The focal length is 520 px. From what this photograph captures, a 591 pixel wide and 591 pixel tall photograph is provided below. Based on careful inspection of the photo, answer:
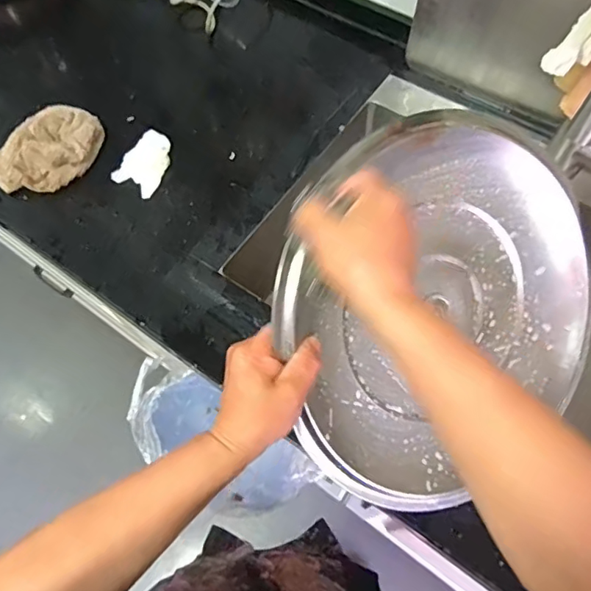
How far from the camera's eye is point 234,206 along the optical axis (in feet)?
2.236

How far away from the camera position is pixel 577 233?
49.5 cm

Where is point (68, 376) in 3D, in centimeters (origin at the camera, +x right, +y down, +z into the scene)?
(-63.0, 22.5, 145.0)

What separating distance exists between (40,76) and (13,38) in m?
0.075

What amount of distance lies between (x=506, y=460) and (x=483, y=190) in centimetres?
27.2

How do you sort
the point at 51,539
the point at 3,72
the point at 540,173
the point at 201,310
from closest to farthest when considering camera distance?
the point at 51,539 < the point at 540,173 < the point at 201,310 < the point at 3,72

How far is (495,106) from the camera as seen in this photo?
74.1cm

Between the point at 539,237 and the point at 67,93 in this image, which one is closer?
the point at 539,237

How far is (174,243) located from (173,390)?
0.606 feet

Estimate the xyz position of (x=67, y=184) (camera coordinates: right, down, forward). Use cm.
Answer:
(-31.0, -15.1, 70.5)

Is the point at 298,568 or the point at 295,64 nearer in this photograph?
the point at 298,568

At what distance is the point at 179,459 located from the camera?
370 mm

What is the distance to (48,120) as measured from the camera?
2.328ft

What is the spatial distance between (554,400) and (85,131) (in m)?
0.664

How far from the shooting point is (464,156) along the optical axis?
448 millimetres

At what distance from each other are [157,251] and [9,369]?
3.445 ft

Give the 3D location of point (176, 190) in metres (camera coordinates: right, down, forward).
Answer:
(-0.160, -0.142, 0.699)

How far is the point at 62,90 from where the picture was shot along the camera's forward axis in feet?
3.418

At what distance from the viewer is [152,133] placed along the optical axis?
2.351 feet

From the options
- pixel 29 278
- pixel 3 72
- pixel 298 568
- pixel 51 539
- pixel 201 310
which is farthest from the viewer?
pixel 29 278

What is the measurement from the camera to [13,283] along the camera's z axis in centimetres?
141.8

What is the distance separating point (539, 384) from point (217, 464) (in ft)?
1.092
